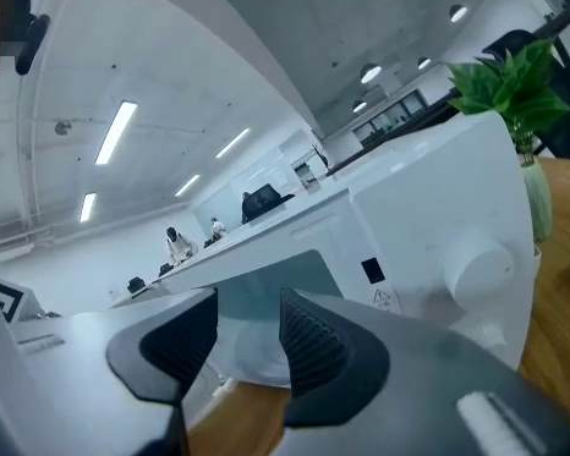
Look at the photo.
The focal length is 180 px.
### What's the depth of the pale round turntable plate at (252, 361) in this frame? Round it.
Around 0.3 metres.

### How much farther from the camera is point (153, 142) than point (385, 181)? Round it.
Around 2.6 metres.

### Looking at this photo, what's the depth of point (94, 237)? Round it.
Around 3.2 metres.

### Point (184, 225) is how far from the camera? Round it.
Around 5.2 metres.

### i need the depth for point (155, 122)
Round it.
Around 2.4 metres.

### farther from camera: point (356, 278) or point (307, 113)?
Point (307, 113).

